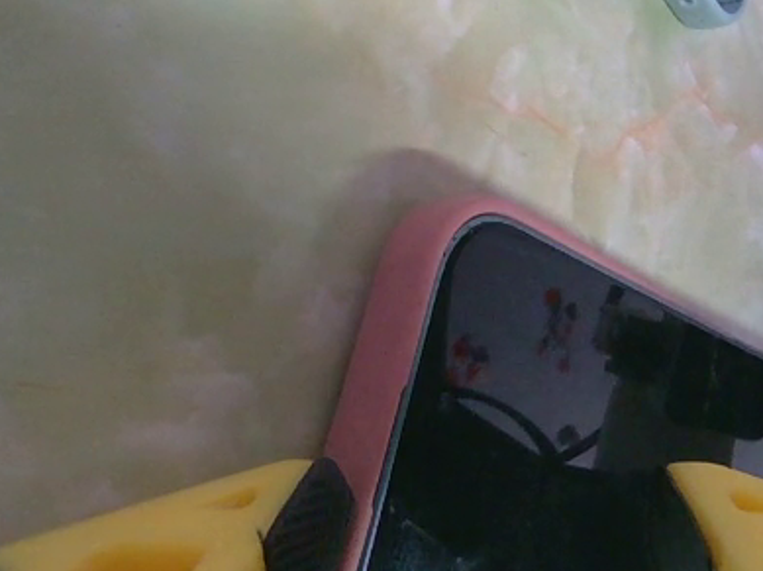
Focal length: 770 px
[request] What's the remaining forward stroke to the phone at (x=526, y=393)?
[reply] 19 millimetres in the pointing direction.
